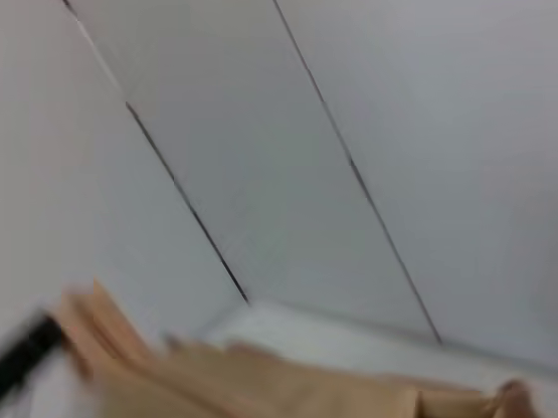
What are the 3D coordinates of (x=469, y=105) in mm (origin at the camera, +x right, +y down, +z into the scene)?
(140, -77, 447)

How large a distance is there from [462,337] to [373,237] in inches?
5.23

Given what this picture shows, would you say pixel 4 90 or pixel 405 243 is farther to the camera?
pixel 4 90

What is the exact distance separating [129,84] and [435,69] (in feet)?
1.711

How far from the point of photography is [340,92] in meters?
0.542

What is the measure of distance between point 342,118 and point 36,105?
0.449 meters

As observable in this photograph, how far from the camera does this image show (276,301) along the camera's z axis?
89.6cm

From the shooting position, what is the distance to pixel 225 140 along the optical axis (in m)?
0.750

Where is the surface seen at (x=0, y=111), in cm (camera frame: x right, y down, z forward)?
(-34.9, -12.3, 78.1)

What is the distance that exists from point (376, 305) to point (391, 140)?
247mm

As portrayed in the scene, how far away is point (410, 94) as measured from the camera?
48.3 centimetres

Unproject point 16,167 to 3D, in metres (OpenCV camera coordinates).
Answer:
(-0.335, -0.053, 0.795)

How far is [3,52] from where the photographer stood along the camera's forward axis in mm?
779

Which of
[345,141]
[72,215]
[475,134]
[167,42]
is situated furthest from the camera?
[72,215]

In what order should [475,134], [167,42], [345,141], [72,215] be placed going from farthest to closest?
[72,215]
[167,42]
[345,141]
[475,134]

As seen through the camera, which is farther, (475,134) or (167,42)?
(167,42)

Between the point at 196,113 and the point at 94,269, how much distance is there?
27.1cm

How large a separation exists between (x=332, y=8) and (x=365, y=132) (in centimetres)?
11.2

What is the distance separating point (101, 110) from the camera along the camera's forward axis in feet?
2.799

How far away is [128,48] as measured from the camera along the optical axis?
0.803 meters

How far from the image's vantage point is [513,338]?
552 millimetres

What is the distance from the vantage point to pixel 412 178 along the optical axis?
53.4 centimetres

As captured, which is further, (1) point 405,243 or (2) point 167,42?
(2) point 167,42
